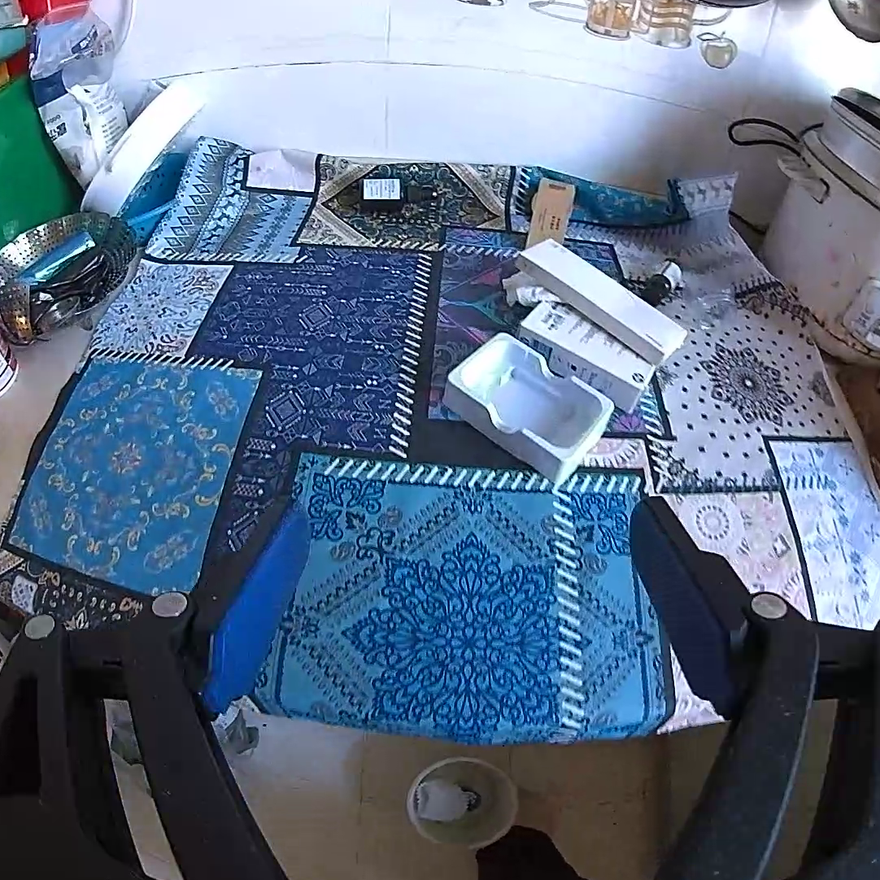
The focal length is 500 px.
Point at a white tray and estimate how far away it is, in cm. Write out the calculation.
Pixel: (530, 411)
Edge pixels: (463, 361), (591, 448)
Size in the image = sqrt((591 - 463)^2 + (448 - 361)^2) = 155 px
Physical size ≈ 11.1 cm
Depth = focal length * physical size / size in the image = 500 * 11.1 / 155 = 35.8 cm
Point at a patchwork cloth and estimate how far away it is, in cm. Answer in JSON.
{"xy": [160, 485], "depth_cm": 30.1}
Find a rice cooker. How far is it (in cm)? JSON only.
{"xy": [876, 233], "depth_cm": 35.0}
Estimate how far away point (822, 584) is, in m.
0.29
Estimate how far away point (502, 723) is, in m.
0.23
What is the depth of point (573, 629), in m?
0.27
